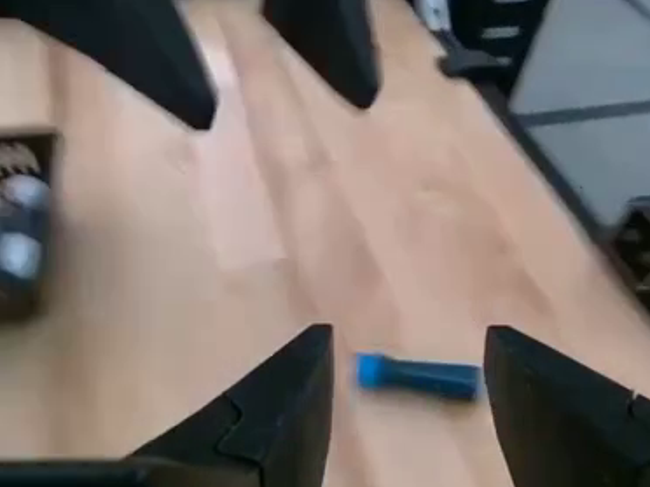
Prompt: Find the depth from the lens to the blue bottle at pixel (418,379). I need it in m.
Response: Roughly 0.285 m.

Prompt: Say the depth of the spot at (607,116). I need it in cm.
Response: Roughly 190.0 cm.

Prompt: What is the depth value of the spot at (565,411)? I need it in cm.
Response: Roughly 7.1 cm.

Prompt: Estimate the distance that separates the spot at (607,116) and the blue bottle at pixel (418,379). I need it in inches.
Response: Roughly 76.1 in.

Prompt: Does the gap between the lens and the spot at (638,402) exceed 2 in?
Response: Yes.

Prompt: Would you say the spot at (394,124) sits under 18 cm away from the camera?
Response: No.

